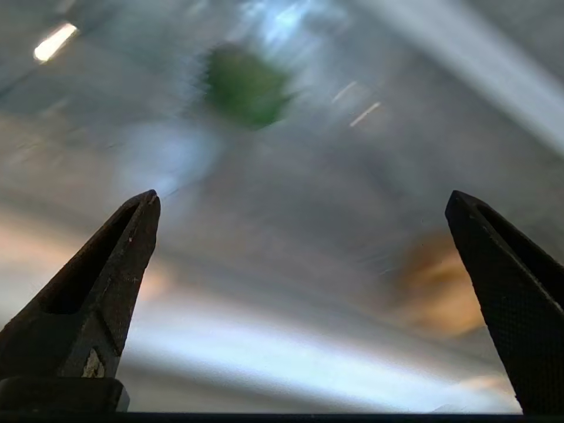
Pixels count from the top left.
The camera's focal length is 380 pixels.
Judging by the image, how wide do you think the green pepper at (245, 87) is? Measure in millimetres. About 41 millimetres across.
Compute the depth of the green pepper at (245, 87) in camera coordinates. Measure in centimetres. 16.7 centimetres, roughly.
